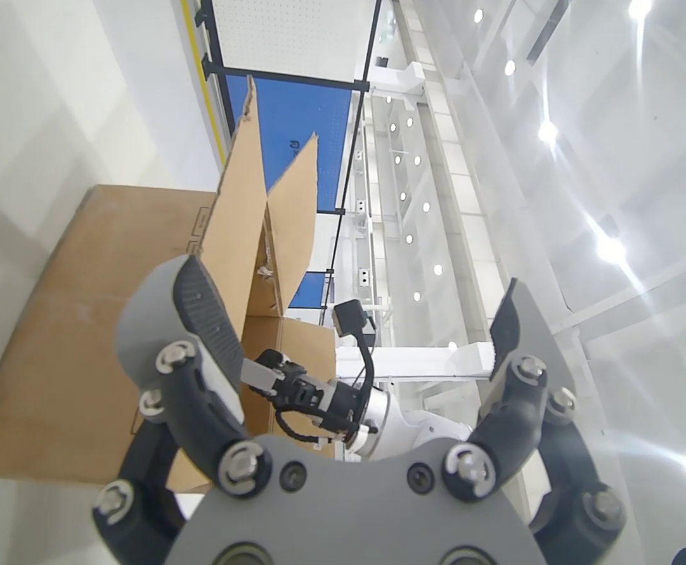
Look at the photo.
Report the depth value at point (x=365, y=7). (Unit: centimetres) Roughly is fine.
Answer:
The camera is 169 cm from point (x=365, y=7).
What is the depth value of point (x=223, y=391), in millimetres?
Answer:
I'd estimate 83 mm.
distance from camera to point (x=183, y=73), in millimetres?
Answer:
About 1776 mm from the camera.
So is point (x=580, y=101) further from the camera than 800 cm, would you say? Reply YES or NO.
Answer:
NO
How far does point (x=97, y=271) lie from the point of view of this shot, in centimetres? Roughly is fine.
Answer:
It's about 24 cm away.
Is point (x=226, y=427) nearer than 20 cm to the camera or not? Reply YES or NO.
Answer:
YES
